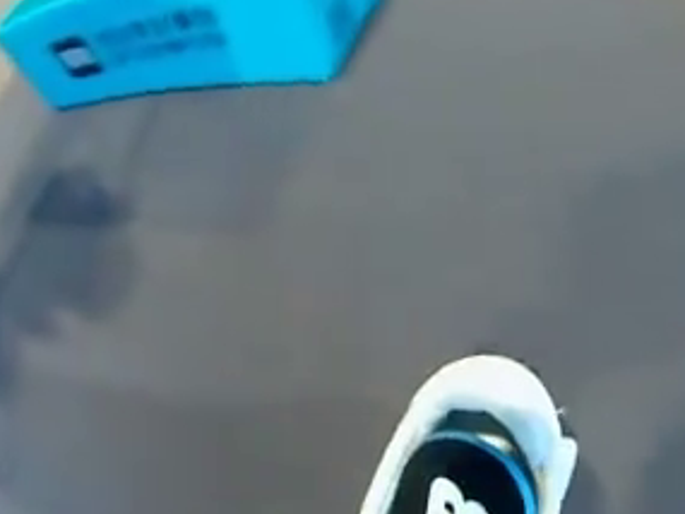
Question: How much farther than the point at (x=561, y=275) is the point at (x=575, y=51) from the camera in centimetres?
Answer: by 7.9 cm

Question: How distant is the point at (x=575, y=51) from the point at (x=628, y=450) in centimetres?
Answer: Straight line: 31.0 cm.

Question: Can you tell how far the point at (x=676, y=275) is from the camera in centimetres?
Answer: Looks like 26.1 cm.

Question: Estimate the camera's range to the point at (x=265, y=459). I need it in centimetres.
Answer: About 28.0 cm.

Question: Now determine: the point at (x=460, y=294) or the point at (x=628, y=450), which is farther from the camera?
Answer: the point at (x=460, y=294)

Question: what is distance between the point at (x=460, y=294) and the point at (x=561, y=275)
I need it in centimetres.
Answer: Approximately 6.2 cm.

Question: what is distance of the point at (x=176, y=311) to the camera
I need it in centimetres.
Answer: Looks like 34.2 cm.

